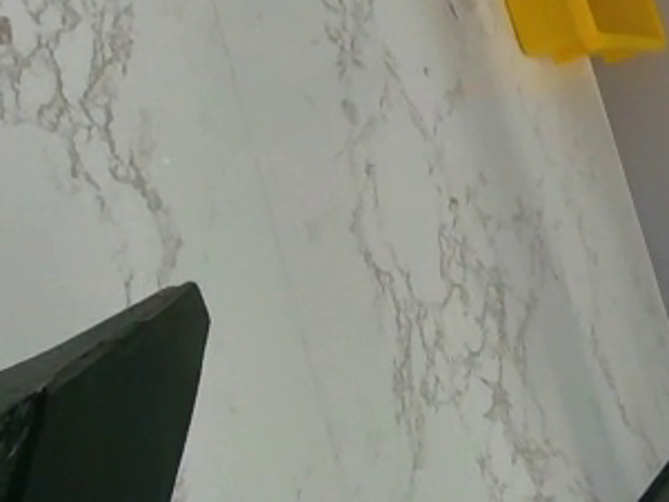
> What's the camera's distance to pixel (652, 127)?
Pixel (652, 127) sits about 82.5 cm away.
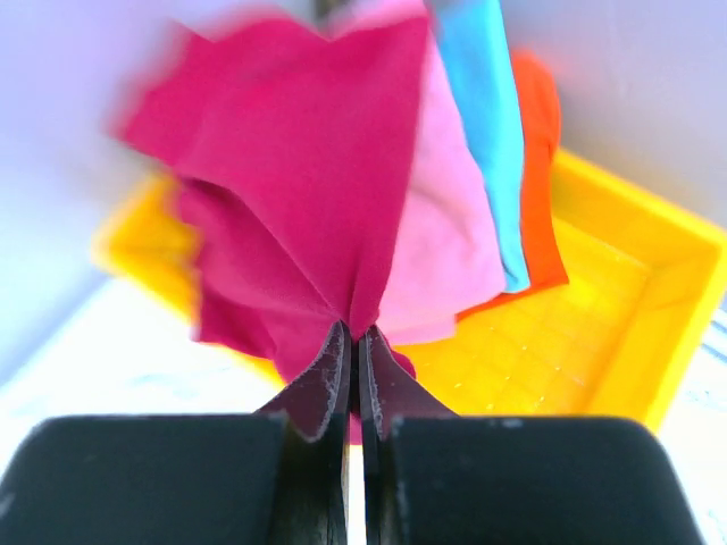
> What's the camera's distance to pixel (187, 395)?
Pixel (187, 395) sits about 34.5 cm away.
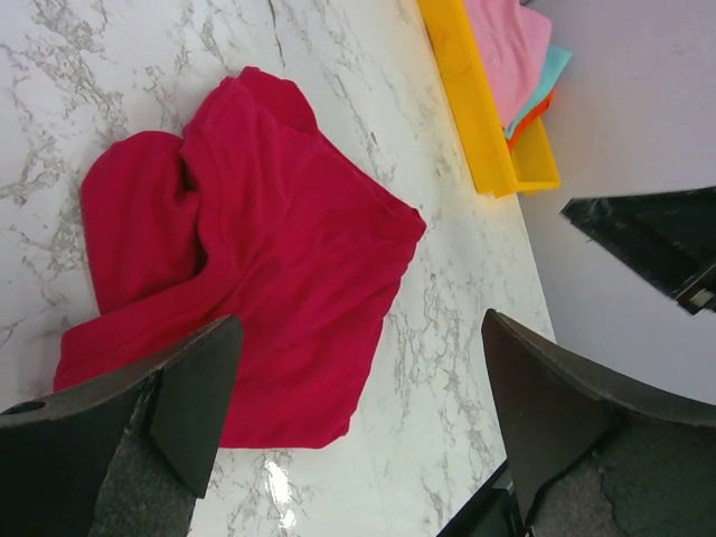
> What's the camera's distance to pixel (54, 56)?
Pixel (54, 56) sits about 23.6 cm away.
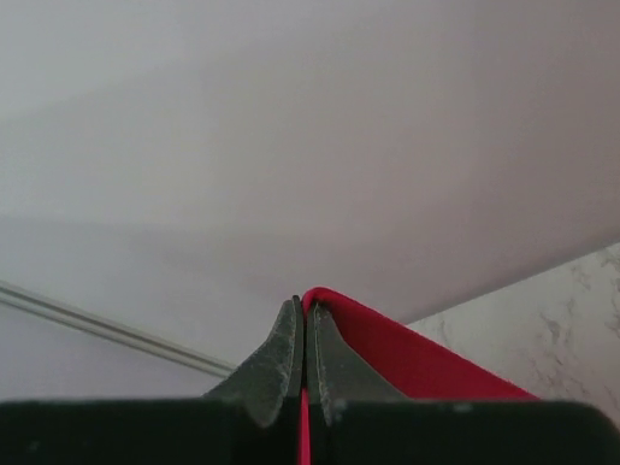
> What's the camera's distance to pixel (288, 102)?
Pixel (288, 102) sits about 46.6 cm away.
